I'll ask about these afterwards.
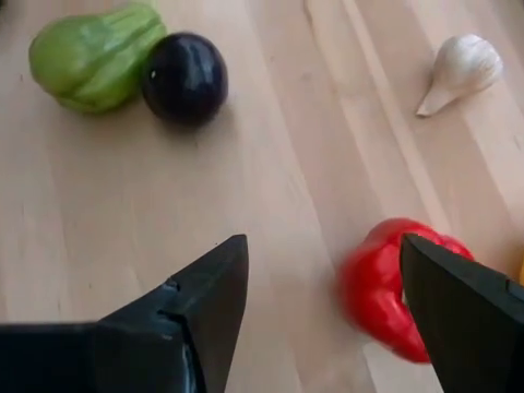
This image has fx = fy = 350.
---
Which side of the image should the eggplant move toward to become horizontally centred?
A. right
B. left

A

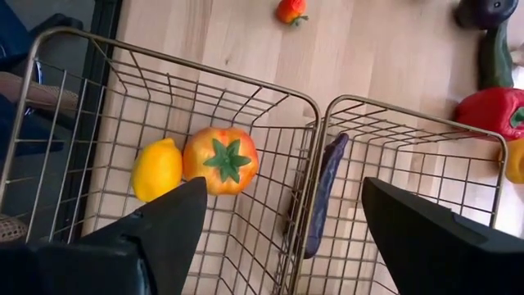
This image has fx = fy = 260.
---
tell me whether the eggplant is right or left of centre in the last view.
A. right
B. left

A

